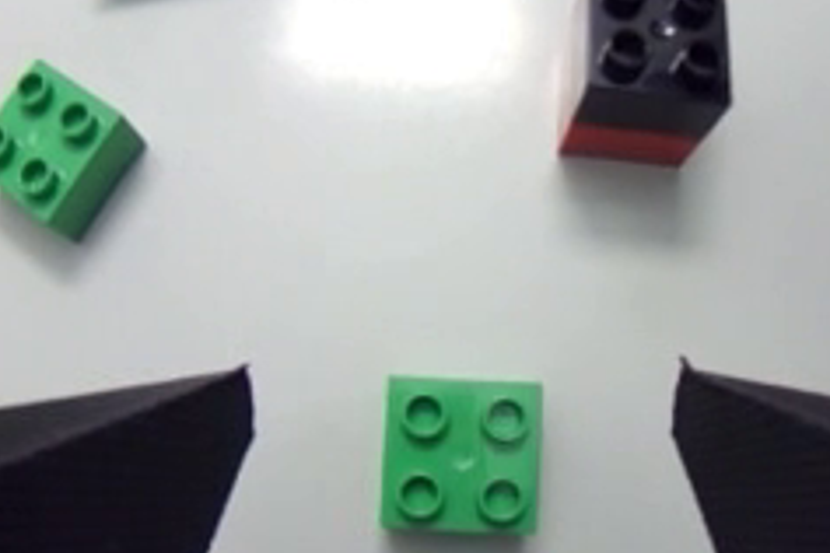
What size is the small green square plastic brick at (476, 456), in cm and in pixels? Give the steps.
Physical size ≈ 3.2 cm
Opposite edges: (384, 452), (542, 459)
Size in the image = sqrt((542 - 384)^2 + (459 - 452)^2) = 158 px
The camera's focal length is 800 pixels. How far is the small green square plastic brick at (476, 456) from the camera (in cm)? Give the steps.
Depth = focal length * physical size / size in the image = 800 * 3.2 / 158 = 16.2 cm
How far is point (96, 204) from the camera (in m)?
0.181
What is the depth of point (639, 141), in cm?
18.1
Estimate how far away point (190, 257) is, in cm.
18.1
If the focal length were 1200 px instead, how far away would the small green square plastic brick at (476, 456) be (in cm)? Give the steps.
Depth = focal length * physical size / size in the image = 1200 * 3.2 / 158 = 24.3 cm
